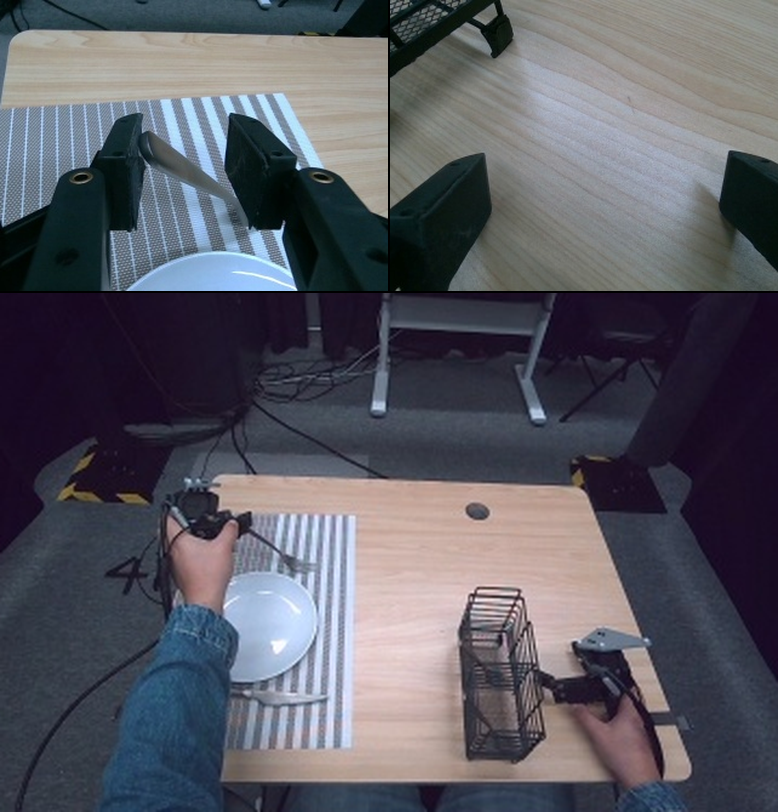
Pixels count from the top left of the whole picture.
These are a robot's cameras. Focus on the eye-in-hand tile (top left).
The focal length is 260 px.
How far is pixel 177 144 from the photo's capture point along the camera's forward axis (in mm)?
249

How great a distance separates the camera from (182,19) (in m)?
1.461

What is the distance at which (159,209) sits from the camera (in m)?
0.213

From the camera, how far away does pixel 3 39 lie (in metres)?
1.071

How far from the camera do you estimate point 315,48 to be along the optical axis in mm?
390

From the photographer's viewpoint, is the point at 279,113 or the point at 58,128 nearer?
the point at 58,128

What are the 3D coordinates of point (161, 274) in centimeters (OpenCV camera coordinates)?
(-2.2, 8.6, 17.3)

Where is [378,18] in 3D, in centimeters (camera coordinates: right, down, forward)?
(88.3, -61.0, 134.5)

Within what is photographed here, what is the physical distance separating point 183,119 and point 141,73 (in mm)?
73

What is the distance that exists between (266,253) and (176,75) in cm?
19.8

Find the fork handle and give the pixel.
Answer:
[179, 170]

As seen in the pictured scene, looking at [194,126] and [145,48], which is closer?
[194,126]

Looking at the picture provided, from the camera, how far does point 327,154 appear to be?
28.9 centimetres

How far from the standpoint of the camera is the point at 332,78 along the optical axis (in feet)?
1.186

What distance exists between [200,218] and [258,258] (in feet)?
0.171

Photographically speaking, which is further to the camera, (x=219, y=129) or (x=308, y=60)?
(x=308, y=60)

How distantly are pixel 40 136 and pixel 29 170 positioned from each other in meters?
0.033

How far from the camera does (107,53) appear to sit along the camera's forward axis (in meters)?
0.288
